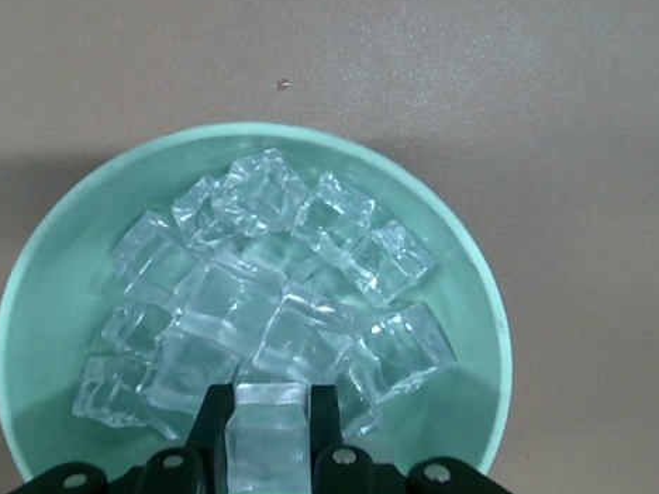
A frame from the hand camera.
Please report the distance between the lens and the point at (255, 9). (Unit: cm) Answer: roughly 17.3 cm
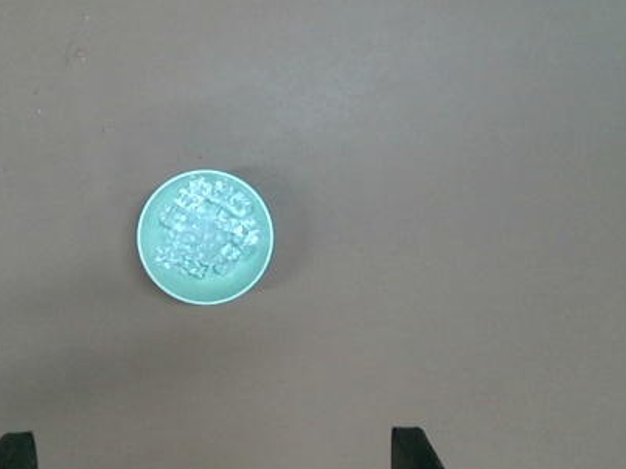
Please report the distance between the lens and the point at (570, 365). (Unit: cm) Answer: roughly 70.9 cm
